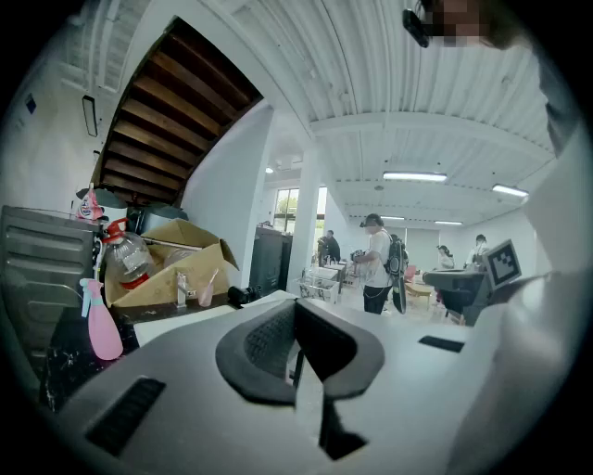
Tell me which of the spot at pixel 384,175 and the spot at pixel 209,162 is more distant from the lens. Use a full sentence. From the camera's viewpoint, the farther of the spot at pixel 384,175 and the spot at pixel 209,162 is the spot at pixel 384,175.
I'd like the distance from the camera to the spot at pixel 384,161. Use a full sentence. The spot at pixel 384,161 is at a depth of 218 centimetres.
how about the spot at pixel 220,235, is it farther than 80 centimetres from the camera Yes.
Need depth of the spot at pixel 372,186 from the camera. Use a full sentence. In this image, the depth of the spot at pixel 372,186 is roughly 303 centimetres.
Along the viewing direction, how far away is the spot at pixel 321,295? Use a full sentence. From the lens, the spot at pixel 321,295 is about 125 centimetres away.
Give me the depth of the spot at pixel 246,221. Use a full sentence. The range from the camera to the spot at pixel 246,221 is 118 centimetres.
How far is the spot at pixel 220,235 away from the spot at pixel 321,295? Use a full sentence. distance from the spot at pixel 220,235 to the spot at pixel 321,295 is roughly 116 centimetres
